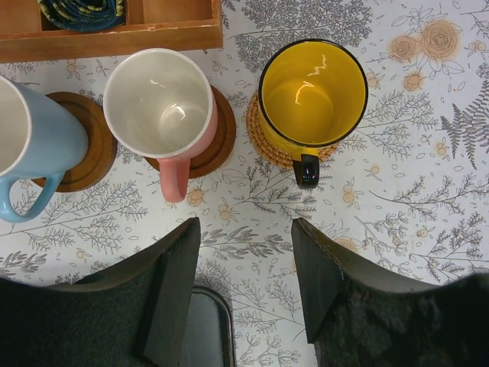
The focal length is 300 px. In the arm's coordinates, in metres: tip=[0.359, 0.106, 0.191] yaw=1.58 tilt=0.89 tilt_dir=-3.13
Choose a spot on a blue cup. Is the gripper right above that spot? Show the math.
Blue cup: at (43, 139)
Spot straight below the gripper: (249, 206)
Offset right in the image ≈ -0.163 m
Offset up in the image ≈ 0.059 m
Image right, in the arm's axes = (cos(yaw), sin(yaw)) = (cos(1.58), sin(1.58)) = (-0.009, 1.000)
Image up, in the arm's axes = (-sin(yaw), cos(yaw)) = (-1.000, -0.009)
Move = offset right × image right + offset up × image up = -0.163 × (-0.009, 1.000) + 0.059 × (-1.000, -0.009) = (-0.058, -0.164) m
Goal = tip + move = (0.359, 0.106) + (-0.058, -0.164) = (0.301, -0.058) m
Distance to move = √((-0.058)² + (-0.164)²) = 0.174 m
Lined up (within 0.02 m)? 0.174 ≥ 0.02, so no
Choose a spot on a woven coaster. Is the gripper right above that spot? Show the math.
Woven coaster: at (276, 156)
Spot straight below the gripper: (249, 206)
Offset right in the image ≈ 0.030 m
Offset up in the image ≈ 0.055 m
Image right, in the arm's axes = (cos(yaw), sin(yaw)) = (cos(1.58), sin(1.58)) = (-0.009, 1.000)
Image up, in the arm's axes = (-sin(yaw), cos(yaw)) = (-1.000, -0.009)
Move = offset right × image right + offset up × image up = 0.030 × (-0.009, 1.000) + 0.055 × (-1.000, -0.009) = (-0.055, 0.030) m
Goal = tip + move = (0.359, 0.106) + (-0.055, 0.030) = (0.304, 0.136) m
Distance to move = √((-0.055)² + 0.030²) = 0.063 m
Lined up (within 0.02 m)? 0.063 ≥ 0.02, so no
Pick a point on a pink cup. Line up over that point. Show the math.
Pink cup: at (160, 110)
Spot straight below the gripper: (249, 206)
Offset right in the image ≈ -0.092 m
Offset up in the image ≈ 0.102 m
Image right, in the arm's axes = (cos(yaw), sin(yaw)) = (cos(1.58), sin(1.58)) = (-0.009, 1.000)
Image up, in the arm's axes = (-sin(yaw), cos(yaw)) = (-1.000, -0.009)
Move = offset right × image right + offset up × image up = -0.092 × (-0.009, 1.000) + 0.102 × (-1.000, -0.009) = (-0.101, -0.093) m
Goal = tip + move = (0.359, 0.106) + (-0.101, -0.093) = (0.258, 0.013) m
Distance to move = √((-0.101)² + (-0.093)²) = 0.137 m
Already lined up (within 0.02 m)? 0.137 ≥ 0.02, so no
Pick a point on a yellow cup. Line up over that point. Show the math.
Yellow cup: at (313, 91)
Spot straight below the gripper: (249, 206)
Offset right in the image ≈ 0.069 m
Offset up in the image ≈ 0.122 m
Image right, in the arm's axes = (cos(yaw), sin(yaw)) = (cos(1.58), sin(1.58)) = (-0.009, 1.000)
Image up, in the arm's axes = (-sin(yaw), cos(yaw)) = (-1.000, -0.009)
Move = offset right × image right + offset up × image up = 0.069 × (-0.009, 1.000) + 0.122 × (-1.000, -0.009) = (-0.123, 0.068) m
Goal = tip + move = (0.359, 0.106) + (-0.123, 0.068) = (0.236, 0.174) m
Distance to move = √((-0.123)² + 0.068²) = 0.141 m
Already lined up (within 0.02 m)? 0.141 ≥ 0.02, so no
